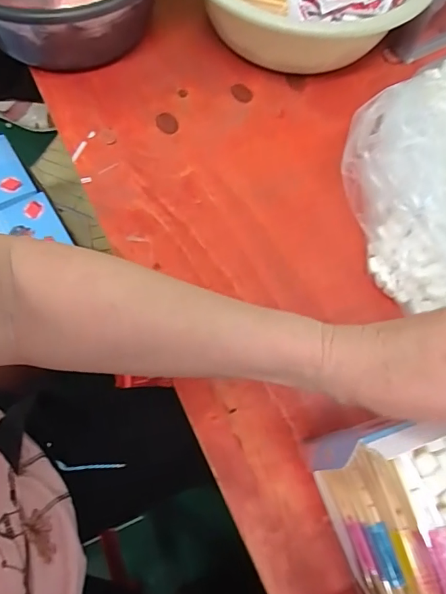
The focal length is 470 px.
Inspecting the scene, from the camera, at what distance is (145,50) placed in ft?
1.857

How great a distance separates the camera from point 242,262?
18.49 inches

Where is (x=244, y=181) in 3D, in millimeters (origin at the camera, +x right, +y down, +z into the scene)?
(21, -123, 500)

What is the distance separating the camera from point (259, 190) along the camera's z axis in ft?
1.626

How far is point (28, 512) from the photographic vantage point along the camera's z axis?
1.229 feet

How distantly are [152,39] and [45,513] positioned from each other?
1.800 feet

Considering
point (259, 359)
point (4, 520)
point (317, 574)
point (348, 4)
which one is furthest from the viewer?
point (348, 4)

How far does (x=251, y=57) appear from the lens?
0.556m

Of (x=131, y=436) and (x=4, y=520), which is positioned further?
(x=131, y=436)

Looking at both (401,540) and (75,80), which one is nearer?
(401,540)

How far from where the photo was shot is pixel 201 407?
1.350 ft

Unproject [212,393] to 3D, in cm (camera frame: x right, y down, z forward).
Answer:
(-1.1, 8.8, 42.1)

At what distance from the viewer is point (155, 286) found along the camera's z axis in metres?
0.290

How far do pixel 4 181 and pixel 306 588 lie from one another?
2.447 feet

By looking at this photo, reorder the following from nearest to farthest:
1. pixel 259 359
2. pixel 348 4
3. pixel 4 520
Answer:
pixel 259 359, pixel 4 520, pixel 348 4

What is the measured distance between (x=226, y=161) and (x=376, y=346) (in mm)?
319

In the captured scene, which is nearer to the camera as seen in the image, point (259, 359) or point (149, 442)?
point (259, 359)

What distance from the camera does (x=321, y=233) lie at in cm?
48.8

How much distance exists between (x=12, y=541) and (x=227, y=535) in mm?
728

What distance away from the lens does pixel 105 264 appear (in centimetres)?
29.3

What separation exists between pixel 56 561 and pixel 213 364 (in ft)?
0.784

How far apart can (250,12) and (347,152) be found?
177 millimetres

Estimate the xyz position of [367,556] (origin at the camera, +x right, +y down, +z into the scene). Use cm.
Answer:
(10.6, 19.3, 35.7)
